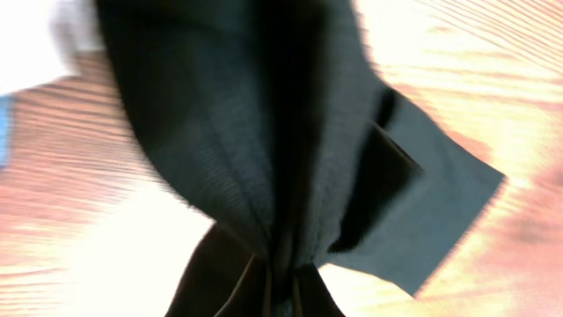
Is the point at (98, 221) more than 40 centimetres from where the picture was taken?
Answer: No
Assess if the point at (493, 114) is at a larger distance from the camera than the point at (179, 185).
Answer: Yes
The point at (410, 299) is how far from the camera in cm? Reply in plain English.
Answer: That's 38.4 centimetres.
Estimate the camera's range to the point at (91, 190). Report lengths in cm. Reply in plain English.
Answer: Depth: 22.4 centimetres.
